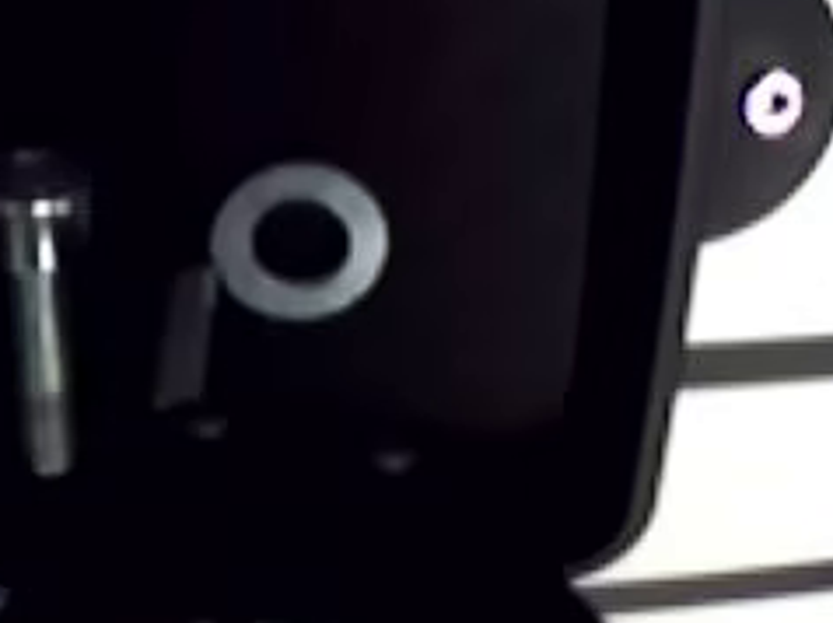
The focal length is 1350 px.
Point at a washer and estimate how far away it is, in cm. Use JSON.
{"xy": [295, 183], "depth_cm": 17.5}
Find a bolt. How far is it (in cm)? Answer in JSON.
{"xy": [33, 187], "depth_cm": 16.6}
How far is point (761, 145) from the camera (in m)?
0.170
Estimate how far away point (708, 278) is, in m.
0.191
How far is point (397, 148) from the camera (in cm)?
17.5
